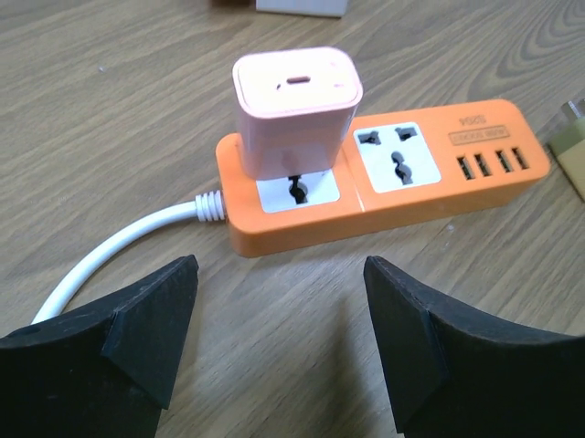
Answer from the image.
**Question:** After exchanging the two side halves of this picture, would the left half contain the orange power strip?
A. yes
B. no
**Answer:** A.

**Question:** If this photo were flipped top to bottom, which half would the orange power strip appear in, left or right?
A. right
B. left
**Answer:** A.

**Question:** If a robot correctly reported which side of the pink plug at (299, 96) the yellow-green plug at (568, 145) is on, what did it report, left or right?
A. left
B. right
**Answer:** B.

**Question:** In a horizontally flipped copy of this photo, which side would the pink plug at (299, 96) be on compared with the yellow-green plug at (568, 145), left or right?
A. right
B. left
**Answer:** A.

